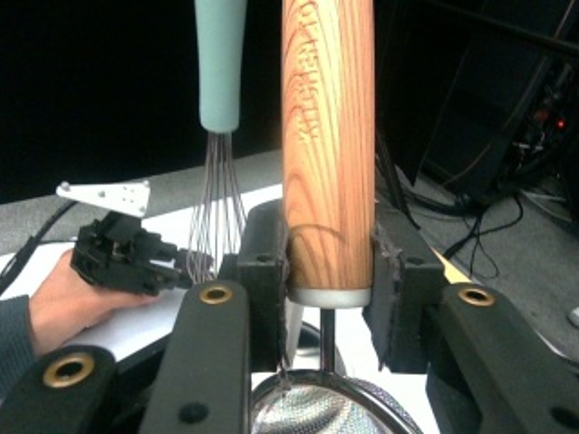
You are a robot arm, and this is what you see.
The distance separating the surface at (484, 62) and the surface at (190, 147) is roughly 1.13 m.
The depth of the surface at (190, 147) is 1.56 m.
Judging by eye, the surface at (281, 264) is 0.08 m from the camera.
The depth at the surface at (471, 29) is 1.15 m.
